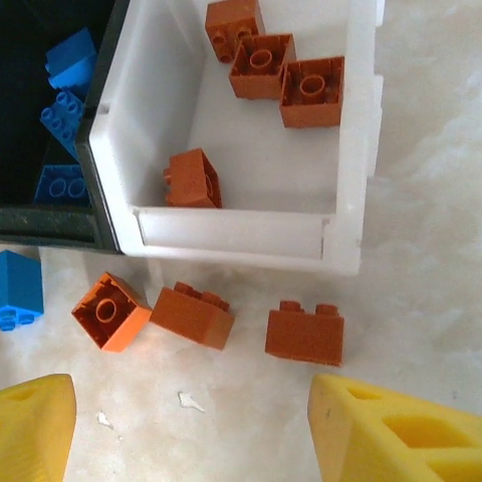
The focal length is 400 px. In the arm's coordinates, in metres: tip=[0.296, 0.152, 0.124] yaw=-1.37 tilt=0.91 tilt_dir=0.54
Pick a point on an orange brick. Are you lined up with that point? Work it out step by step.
Orange brick: pixel (300, 335)
Spot straight below the gripper: (282, 399)
Error right in the image: about 0.015 m
Error up in the image: about 0.025 m
Image right, in the arm's axes = (cos(yaw), sin(yaw)) = (cos(-1.37), sin(-1.37)) = (0.199, -0.980)
Image up, in the arm's axes = (-sin(yaw), cos(yaw)) = (0.980, 0.199)
Move = error right * image right + error up * image up = 0.015 * (0.199, -0.980) + 0.025 * (0.980, 0.199) = (0.027, -0.010) m
Target = tip + move = (0.296, 0.152) + (0.027, -0.010) = (0.323, 0.142) m
Distance to move = sqrt(0.027^2 + (-0.010)^2) = 0.029 m
Lined up (within 0.02 m)? 0.029 >= 0.02, so no
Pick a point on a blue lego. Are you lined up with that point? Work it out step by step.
Blue lego: pixel (5, 281)
Spot straight below the gripper: (282, 399)
Error right in the image: about -0.156 m
Error up in the image: about 0.069 m
Image right, in the arm's axes = (cos(yaw), sin(yaw)) = (cos(-1.37), sin(-1.37)) = (0.199, -0.980)
Image up, in the arm's axes = (-sin(yaw), cos(yaw)) = (0.980, 0.199)
Move = error right * image right + error up * image up = -0.156 * (0.199, -0.980) + 0.069 * (0.980, 0.199) = (0.037, 0.167) m
Target = tip + move = (0.296, 0.152) + (0.037, 0.167) = (0.333, 0.319) m
Distance to move = sqrt(0.037^2 + 0.167^2) = 0.171 m
Lined up (within 0.02 m)? 0.171 >= 0.02, so no
